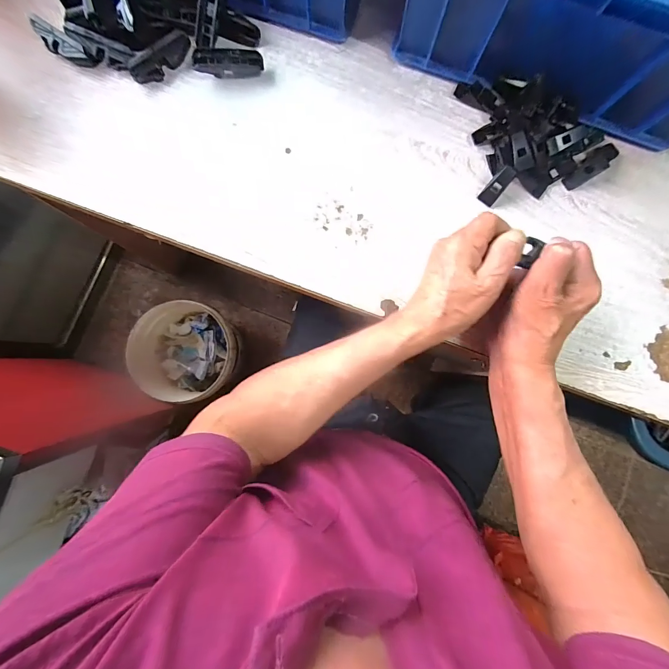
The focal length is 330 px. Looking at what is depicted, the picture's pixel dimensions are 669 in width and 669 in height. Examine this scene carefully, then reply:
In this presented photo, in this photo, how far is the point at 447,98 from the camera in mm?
374

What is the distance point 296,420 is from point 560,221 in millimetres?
355

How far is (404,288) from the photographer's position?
0.356m

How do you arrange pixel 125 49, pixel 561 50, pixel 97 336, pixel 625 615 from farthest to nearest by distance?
pixel 97 336 → pixel 125 49 → pixel 561 50 → pixel 625 615

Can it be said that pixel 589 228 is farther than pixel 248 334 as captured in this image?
No

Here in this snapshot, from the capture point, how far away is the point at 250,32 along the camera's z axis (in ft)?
1.198

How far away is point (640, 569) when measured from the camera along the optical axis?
253 mm

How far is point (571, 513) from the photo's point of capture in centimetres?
26.5

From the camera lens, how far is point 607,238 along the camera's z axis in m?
0.368

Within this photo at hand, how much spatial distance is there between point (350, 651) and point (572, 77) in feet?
1.672

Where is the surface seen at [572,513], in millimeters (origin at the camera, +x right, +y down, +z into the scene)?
(190, 143, 265)

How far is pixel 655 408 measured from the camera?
1.142 feet

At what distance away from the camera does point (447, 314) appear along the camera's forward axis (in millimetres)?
278

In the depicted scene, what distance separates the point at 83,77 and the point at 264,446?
0.445 meters

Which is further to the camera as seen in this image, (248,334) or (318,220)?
(248,334)

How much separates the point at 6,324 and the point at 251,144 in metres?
1.298

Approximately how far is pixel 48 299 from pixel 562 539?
1.622 meters

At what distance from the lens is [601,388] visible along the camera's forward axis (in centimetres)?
35.1

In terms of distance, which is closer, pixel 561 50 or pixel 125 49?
pixel 561 50

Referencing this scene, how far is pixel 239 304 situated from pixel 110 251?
451 millimetres

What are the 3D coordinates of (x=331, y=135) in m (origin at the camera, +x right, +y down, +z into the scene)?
(-0.004, -0.222, 0.371)

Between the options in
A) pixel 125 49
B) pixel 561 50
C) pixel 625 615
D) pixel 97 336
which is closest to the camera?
pixel 625 615

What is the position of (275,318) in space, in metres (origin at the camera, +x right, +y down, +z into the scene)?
(-0.204, -0.054, 1.154)
